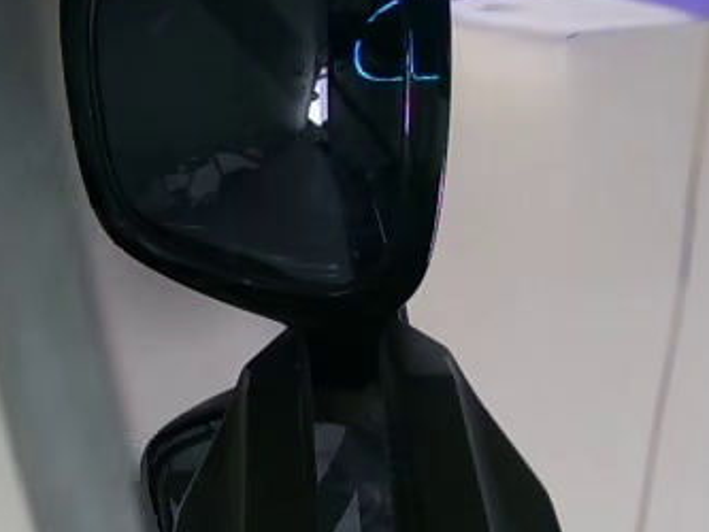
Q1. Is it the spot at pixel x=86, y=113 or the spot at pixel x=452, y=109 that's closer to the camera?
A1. The spot at pixel x=86, y=113.

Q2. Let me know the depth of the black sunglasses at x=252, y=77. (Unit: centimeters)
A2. 11.7 cm.

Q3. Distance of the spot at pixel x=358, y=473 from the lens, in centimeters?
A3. 12.2 cm.

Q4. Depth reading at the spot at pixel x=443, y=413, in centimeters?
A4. 10.4 cm.

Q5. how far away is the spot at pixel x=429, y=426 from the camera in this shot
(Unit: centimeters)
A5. 10.1 cm.

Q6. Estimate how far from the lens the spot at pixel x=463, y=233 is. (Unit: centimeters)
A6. 29.1 cm.

